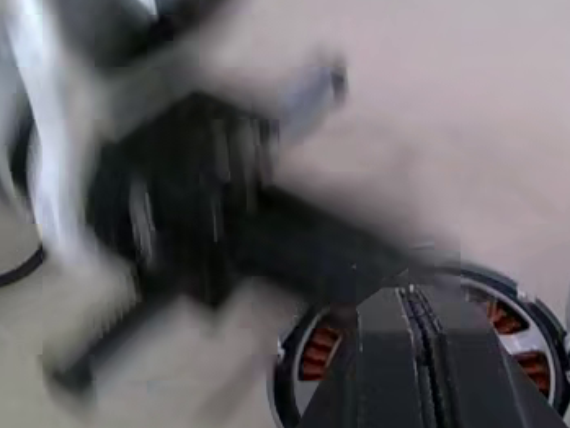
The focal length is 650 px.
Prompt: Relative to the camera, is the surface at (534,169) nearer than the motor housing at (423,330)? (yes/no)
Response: No

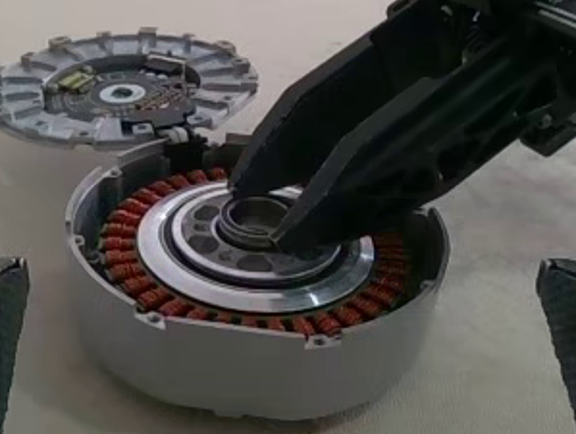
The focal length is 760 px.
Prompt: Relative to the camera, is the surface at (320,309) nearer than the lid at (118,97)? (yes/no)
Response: Yes

